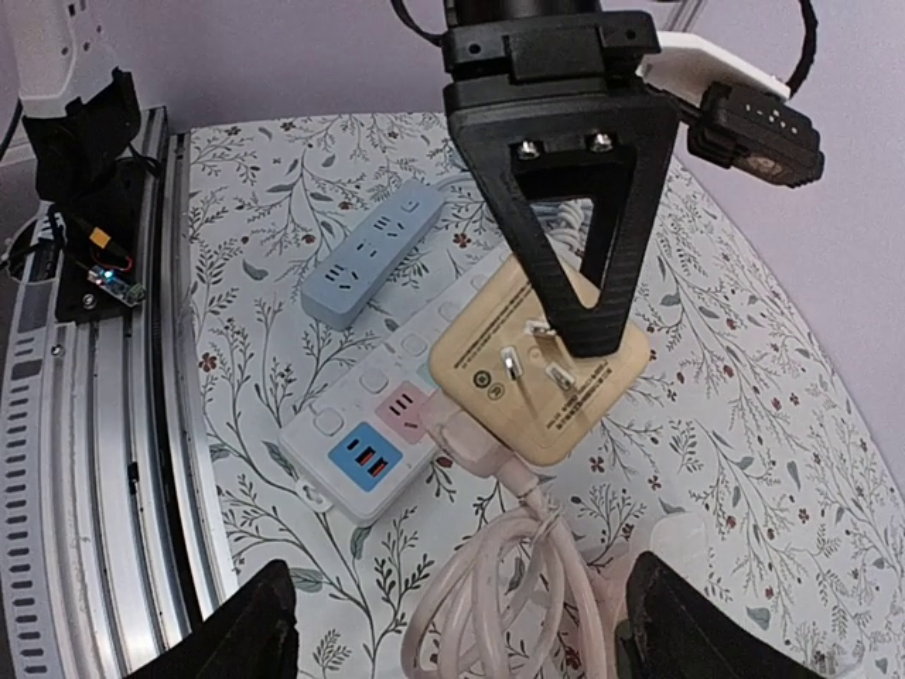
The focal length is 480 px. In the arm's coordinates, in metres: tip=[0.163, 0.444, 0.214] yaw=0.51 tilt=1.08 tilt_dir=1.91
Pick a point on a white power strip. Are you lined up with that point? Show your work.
White power strip: pixel (359, 442)
Spot straight below the gripper: (360, 617)
Error right in the picture ≈ -0.009 m
Error up in the picture ≈ 0.103 m
Picture right, in the arm's axes = (cos(yaw), sin(yaw)) = (cos(0.51), sin(0.51)) = (0.873, 0.488)
Picture up, in the arm's axes = (-sin(yaw), cos(yaw)) = (-0.488, 0.873)
Move = error right · picture right + error up · picture up = -0.009 · (0.873, 0.488) + 0.103 · (-0.488, 0.873) = (-0.058, 0.086) m
Goal = tip + move = (0.163, 0.444) + (-0.058, 0.086) = (0.105, 0.530) m
Length of the move = √((-0.058)² + 0.086²) = 0.104 m
Lined up (within 0.02 m)? 0.104 ≥ 0.02, so no
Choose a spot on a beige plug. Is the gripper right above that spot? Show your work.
Beige plug: pixel (501, 364)
Spot straight below the gripper: (360, 617)
Error right in the picture ≈ 0.018 m
Error up in the picture ≈ 0.068 m
Picture right, in the arm's axes = (cos(yaw), sin(yaw)) = (cos(0.51), sin(0.51)) = (0.873, 0.488)
Picture up, in the arm's axes = (-sin(yaw), cos(yaw)) = (-0.488, 0.873)
Move = error right · picture right + error up · picture up = 0.018 · (0.873, 0.488) + 0.068 · (-0.488, 0.873) = (-0.017, 0.068) m
Goal = tip + move = (0.163, 0.444) + (-0.017, 0.068) = (0.146, 0.512) m
Length of the move = √((-0.017)² + 0.068²) = 0.070 m
Lined up (within 0.02 m)? 0.070 ≥ 0.02, so no
